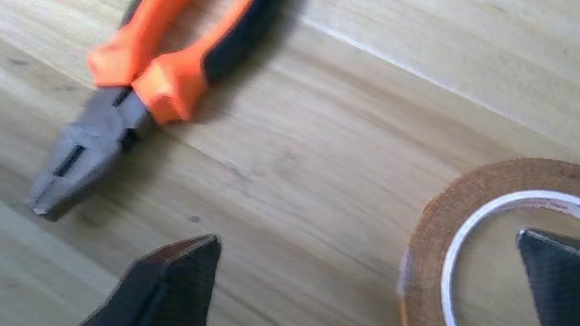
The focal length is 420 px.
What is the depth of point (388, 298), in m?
0.150
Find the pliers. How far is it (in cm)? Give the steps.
Pixel: (146, 92)
Opposite edges: (110, 38), (193, 108)
Apparent span = sqrt((193 - 110)^2 + (108 - 38)^2) = 109 px
Physical span: about 4.4 cm
Depth = focal length * physical span / apparent span = 420 * 4.4 / 109 = 17.0 cm
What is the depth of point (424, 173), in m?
0.166
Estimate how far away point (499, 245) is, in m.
0.155
